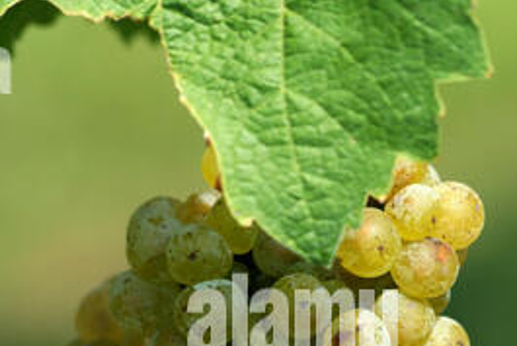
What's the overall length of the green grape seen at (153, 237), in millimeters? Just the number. 15
